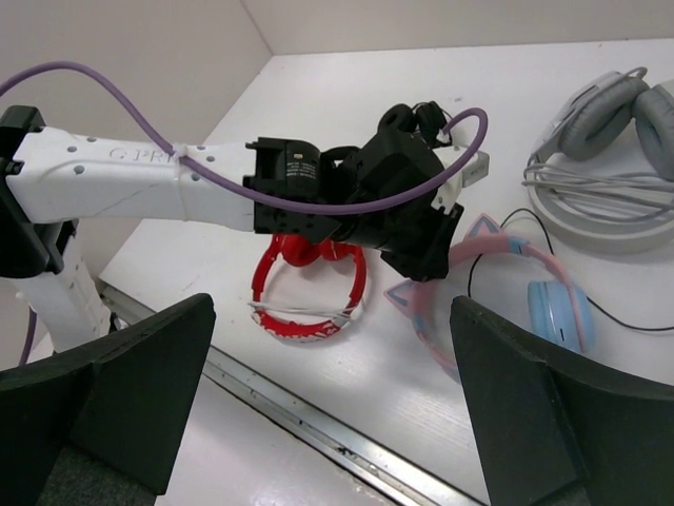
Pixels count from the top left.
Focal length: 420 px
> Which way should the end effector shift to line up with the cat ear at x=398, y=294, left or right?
Right
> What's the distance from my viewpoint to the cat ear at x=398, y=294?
520 mm
